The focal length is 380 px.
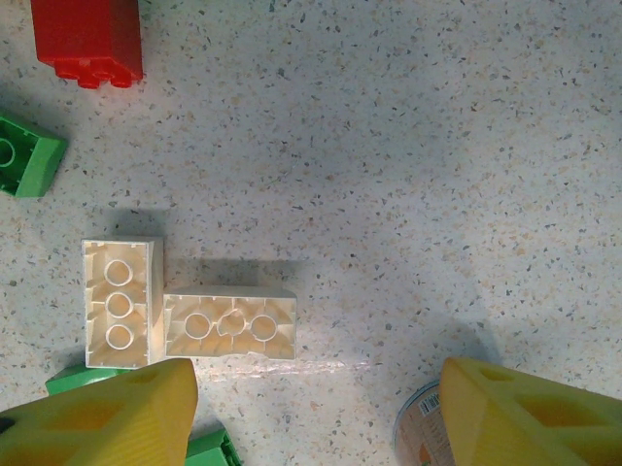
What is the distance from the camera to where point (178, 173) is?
0.196 meters

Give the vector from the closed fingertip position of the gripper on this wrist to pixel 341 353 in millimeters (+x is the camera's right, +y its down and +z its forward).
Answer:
(15, 30, 116)

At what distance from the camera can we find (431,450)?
171 millimetres

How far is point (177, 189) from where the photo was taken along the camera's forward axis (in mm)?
198

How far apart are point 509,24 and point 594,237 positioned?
0.392ft

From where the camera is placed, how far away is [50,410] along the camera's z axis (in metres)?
0.066

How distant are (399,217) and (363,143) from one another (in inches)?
1.70

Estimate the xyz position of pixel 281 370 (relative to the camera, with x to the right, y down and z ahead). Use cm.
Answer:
(-1.7, 7.4, 21.0)

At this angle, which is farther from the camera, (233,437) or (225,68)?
(233,437)

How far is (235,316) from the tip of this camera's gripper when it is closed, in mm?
98

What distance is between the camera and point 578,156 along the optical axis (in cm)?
19.6

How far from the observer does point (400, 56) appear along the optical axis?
7.47 inches

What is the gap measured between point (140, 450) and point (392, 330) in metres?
0.161

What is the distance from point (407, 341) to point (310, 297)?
0.059m

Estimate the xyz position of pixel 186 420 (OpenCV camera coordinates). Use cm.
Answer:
(-2.9, 4.2, 8.7)

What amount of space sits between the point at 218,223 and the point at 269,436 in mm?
124

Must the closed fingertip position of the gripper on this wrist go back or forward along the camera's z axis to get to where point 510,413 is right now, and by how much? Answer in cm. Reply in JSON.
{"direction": "back", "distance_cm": 2.9}

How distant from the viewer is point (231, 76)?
19.1 centimetres

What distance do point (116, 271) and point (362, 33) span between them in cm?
16.8

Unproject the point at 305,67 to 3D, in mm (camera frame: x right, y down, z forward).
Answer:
(-3, -85, 190)

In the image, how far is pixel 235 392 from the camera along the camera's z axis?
0.693 feet

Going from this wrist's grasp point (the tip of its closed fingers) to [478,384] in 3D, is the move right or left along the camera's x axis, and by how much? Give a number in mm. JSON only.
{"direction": "right", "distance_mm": 31}

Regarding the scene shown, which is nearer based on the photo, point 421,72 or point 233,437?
point 421,72

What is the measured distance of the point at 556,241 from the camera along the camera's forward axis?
0.202 meters
